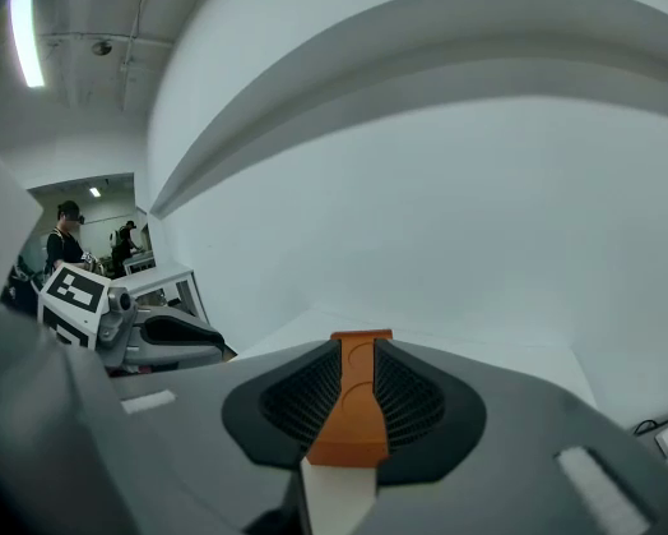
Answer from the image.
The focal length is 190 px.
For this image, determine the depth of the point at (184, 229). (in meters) around 1.482 m
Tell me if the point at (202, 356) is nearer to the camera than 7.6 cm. no
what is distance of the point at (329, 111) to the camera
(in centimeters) around 41.7 cm
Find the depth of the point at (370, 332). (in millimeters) around 411 mm
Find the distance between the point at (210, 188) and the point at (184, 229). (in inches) around 32.9 in
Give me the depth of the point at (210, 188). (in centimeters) around 94.2 cm
